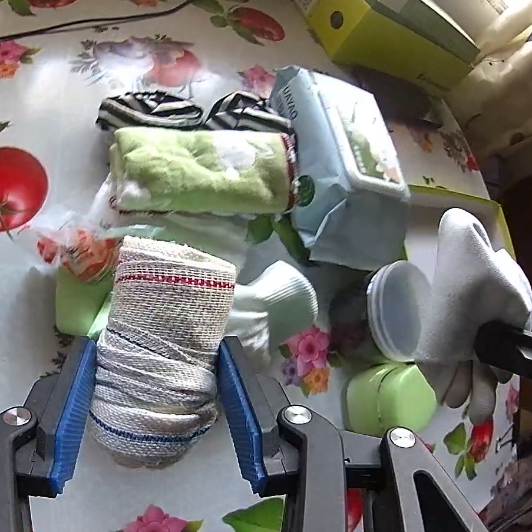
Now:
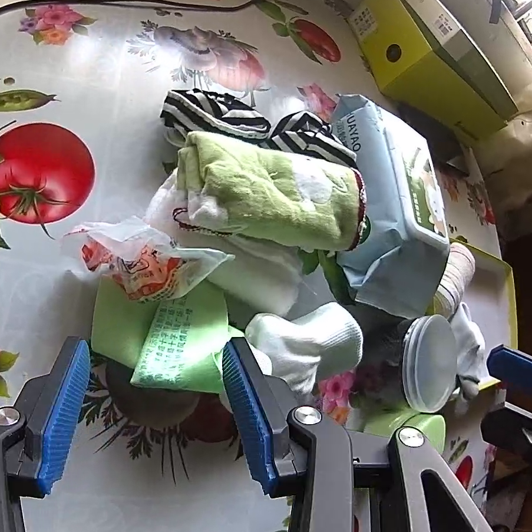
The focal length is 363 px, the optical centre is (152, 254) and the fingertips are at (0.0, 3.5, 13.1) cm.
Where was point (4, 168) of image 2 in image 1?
out of view
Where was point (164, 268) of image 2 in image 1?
[104, 249]
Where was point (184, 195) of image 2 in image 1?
[114, 185]
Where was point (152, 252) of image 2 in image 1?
[90, 237]
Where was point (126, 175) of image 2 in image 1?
[76, 178]
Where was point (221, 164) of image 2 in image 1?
[138, 151]
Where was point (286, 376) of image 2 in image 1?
[232, 333]
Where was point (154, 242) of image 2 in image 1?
[87, 227]
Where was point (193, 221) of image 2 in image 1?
[121, 205]
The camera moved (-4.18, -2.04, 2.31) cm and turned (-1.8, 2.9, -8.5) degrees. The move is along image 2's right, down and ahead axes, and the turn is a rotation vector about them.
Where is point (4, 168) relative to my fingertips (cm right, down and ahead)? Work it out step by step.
In image 1: out of view, so can't triangulate
Depth by eye ≈ 20.1 cm
Right of the camera ≈ -8.9 cm
Down from the camera ≈ -5.2 cm
From the fingertips = (right, down, depth) - fingertips = (-8.9, -5.2, 20.1) - (0.0, 3.5, 13.1) = (-8.9, -8.7, 7.0) cm
Is that point where the fingertips would close? no
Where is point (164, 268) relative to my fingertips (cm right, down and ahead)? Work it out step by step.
In image 1: (104, 249)
Lens distortion: small
With the camera's turn undone = (104, 249) rotated by (1.8, -2.9, 8.5) degrees = (87, 229)
Shift in x = 87 - 164 = -77 px
Pixels from centre = 87 - 152 = -65 px
Depth = (focal length × move right - pixels from centre × move ahead) / shift = (363 × (-4.18) - (-65) × 2.31) / (-77) = (-1517.34 - (-150.15)) / (-77) = -1367.19 / (-77) = 17.8 cm
Right of the camera = (x - centre x) × depth / focal length = (164 - 152) × 17.8 / 363 = 0.6 cm
Down from the camera = (y - centre y) × depth / focal length = (268 - 254) × 17.8 / 363 = 0.7 cm
From the fingertips = (right, down, depth) - fingertips = (0.6, 0.7, 17.8) - (0.0, 3.5, 13.1) = (0.6, -2.8, 4.7) cm
Is that point where the fingertips would close? no
